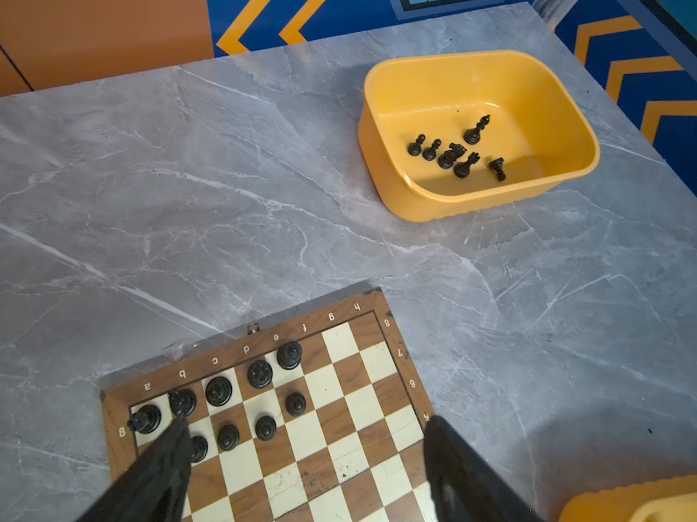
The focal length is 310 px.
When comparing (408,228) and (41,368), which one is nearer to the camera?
(41,368)

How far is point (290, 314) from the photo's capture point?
0.934 ft

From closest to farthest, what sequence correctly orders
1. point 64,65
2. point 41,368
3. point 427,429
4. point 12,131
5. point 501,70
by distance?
point 427,429 → point 41,368 → point 12,131 → point 64,65 → point 501,70

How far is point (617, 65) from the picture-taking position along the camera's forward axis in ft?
1.857

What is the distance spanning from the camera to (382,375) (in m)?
0.274

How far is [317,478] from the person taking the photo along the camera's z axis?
0.771 ft

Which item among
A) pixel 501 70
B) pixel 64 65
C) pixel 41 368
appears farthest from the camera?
pixel 501 70

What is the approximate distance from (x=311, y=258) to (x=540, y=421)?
254mm

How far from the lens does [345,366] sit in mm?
268

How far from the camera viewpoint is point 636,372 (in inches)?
14.27

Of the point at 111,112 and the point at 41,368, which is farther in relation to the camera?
the point at 111,112

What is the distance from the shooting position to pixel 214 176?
0.310m

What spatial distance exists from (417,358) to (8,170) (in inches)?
16.45

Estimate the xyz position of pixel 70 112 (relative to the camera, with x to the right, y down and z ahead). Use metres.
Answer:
(-0.290, -0.145, 0.290)

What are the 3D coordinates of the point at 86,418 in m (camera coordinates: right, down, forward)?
(-0.199, 0.112, 0.216)

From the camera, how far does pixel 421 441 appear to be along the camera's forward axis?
265mm

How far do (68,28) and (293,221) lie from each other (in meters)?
0.287

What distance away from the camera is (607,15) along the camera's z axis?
55.5cm

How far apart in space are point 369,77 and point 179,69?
0.222 metres

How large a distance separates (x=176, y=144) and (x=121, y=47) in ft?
0.415

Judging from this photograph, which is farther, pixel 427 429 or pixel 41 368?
pixel 41 368

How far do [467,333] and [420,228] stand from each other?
11.0cm

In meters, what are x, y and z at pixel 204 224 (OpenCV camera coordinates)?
(-0.141, -0.034, 0.291)
